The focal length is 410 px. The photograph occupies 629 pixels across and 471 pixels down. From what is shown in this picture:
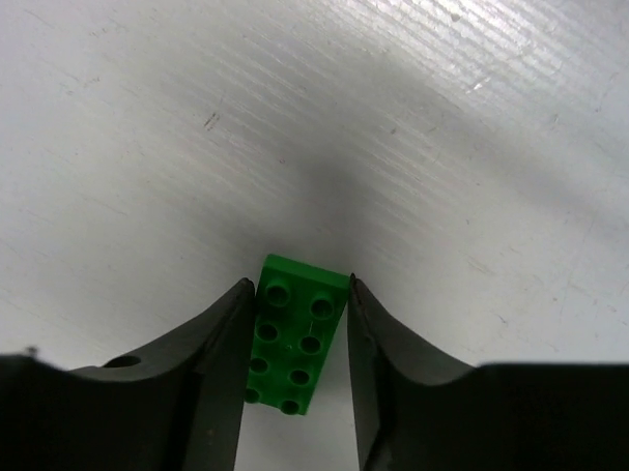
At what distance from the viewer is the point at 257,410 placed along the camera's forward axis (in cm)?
17.7

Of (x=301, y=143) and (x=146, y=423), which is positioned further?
(x=301, y=143)

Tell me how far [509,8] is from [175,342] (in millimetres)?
120

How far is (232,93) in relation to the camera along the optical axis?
0.126m

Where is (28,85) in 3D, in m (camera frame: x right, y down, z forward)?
(-0.092, -0.048, 0.132)

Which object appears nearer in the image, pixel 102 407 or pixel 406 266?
pixel 102 407

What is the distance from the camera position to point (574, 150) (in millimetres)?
121

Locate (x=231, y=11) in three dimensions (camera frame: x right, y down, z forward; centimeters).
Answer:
(-2.4, -6.4, 11.7)

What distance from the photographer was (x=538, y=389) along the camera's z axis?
3.2cm

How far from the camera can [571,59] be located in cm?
11.2

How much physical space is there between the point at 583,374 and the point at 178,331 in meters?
0.084

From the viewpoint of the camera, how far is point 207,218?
0.143 metres

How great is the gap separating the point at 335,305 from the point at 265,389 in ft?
0.152

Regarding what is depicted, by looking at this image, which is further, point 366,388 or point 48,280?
point 48,280

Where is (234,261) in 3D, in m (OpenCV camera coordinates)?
(-0.029, 0.010, 0.149)

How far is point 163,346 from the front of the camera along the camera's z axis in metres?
0.086

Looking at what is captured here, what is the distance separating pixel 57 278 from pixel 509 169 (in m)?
0.171

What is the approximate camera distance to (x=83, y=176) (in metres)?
0.142

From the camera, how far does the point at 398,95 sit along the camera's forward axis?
4.75 inches

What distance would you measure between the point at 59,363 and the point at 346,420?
130 mm

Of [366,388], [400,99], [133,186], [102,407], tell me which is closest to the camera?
[102,407]

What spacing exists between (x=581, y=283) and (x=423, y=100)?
0.084 m

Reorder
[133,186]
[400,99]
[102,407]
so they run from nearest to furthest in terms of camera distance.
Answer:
[102,407] < [400,99] < [133,186]
